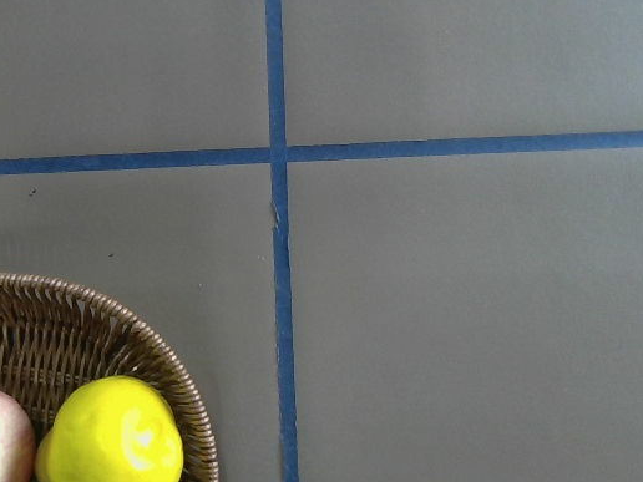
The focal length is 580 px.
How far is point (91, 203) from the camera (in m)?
0.371
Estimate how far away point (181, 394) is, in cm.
32.6
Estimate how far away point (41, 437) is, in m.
0.356
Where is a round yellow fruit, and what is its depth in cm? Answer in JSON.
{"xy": [114, 440], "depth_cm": 29.3}
